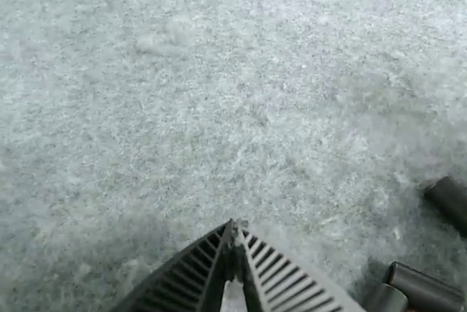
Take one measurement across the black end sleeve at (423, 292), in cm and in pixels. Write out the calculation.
Actual size ≈ 1.7 cm
Edge pixels: (416, 310), (430, 276)
Apparent size = √((430 - 416)² + (310 - 276)²) = 37 px
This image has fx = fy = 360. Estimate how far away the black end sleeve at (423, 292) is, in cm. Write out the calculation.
Depth = focal length × actual size / apparent size = 360 × 1.7 / 37 = 16.5 cm
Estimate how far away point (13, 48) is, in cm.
26.1
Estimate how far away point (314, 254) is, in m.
0.189
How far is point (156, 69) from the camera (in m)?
0.259
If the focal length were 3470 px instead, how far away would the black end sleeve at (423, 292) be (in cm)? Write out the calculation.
Depth = focal length × actual size / apparent size = 3470 × 1.7 / 37 = 159.4 cm
